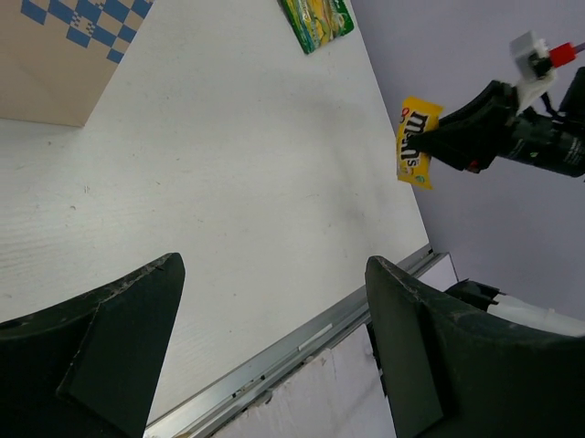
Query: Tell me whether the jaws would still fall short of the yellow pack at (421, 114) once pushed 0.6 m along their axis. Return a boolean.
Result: False
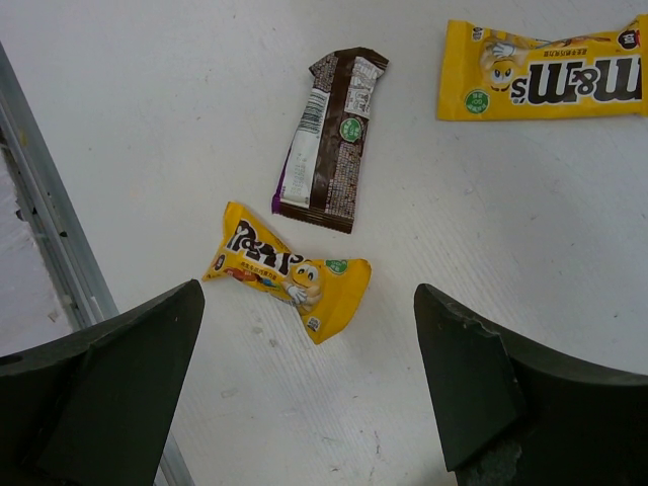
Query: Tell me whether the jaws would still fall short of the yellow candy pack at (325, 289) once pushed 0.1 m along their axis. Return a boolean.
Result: False
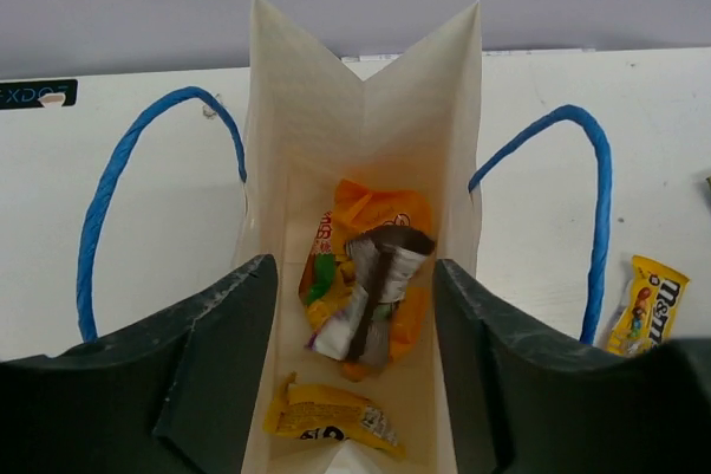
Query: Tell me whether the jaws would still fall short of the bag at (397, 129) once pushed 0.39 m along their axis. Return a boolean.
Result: False
